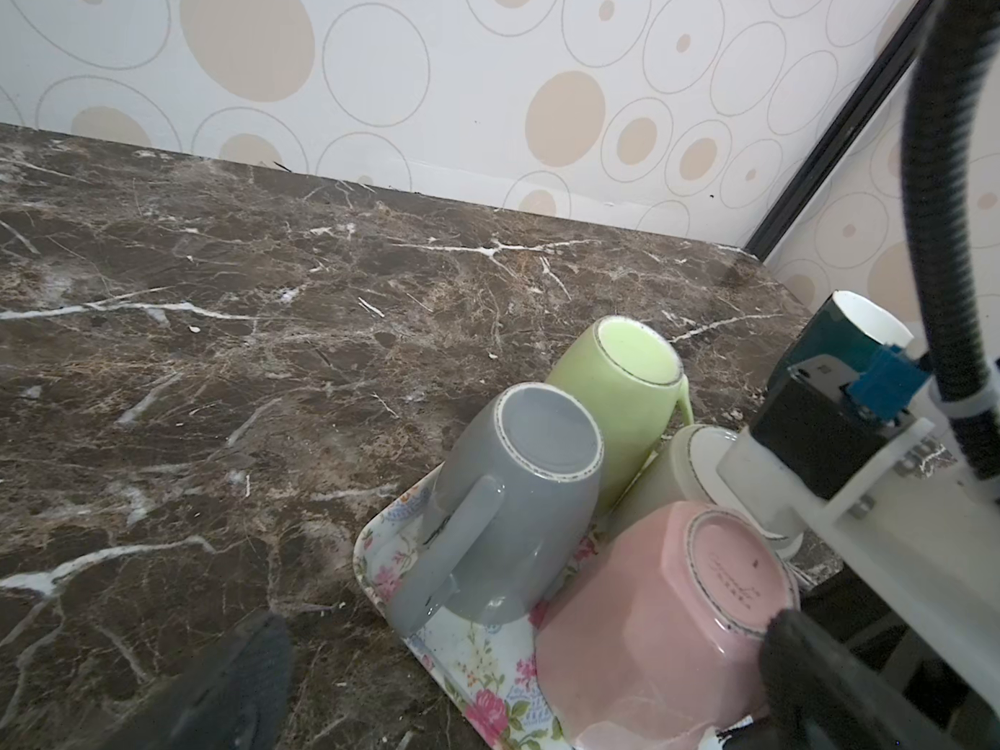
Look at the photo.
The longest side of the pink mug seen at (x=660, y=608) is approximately 0.122 meters.
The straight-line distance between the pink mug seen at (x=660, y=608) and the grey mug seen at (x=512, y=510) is 0.065 meters.
